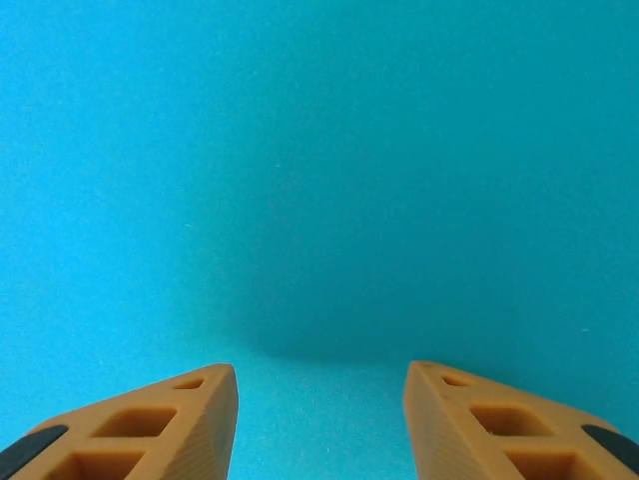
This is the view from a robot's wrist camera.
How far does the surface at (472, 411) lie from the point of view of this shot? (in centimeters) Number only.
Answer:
7.1
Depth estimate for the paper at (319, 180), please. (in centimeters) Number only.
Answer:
9.2
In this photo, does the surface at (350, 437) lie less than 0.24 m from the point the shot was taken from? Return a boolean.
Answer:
True
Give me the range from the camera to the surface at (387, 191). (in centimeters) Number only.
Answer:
8.8
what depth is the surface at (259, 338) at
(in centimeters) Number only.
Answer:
10.5
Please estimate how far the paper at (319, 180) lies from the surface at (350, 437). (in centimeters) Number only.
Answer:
6.7
